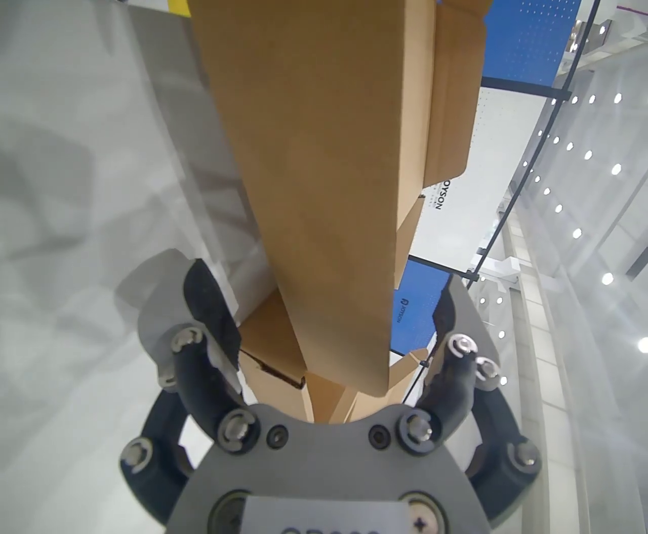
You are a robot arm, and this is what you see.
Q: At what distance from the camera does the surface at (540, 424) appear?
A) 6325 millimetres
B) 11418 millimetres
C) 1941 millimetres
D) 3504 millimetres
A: D
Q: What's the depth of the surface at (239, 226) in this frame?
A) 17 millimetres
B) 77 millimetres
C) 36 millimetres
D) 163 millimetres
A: D
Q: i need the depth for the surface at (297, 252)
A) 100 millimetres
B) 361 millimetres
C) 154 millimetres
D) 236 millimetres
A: A
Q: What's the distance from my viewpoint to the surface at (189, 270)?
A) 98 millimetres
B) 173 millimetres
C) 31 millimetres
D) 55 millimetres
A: A
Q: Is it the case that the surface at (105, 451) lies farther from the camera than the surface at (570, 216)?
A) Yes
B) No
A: B
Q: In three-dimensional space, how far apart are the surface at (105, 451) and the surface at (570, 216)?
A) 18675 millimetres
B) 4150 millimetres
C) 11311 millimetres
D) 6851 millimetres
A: D
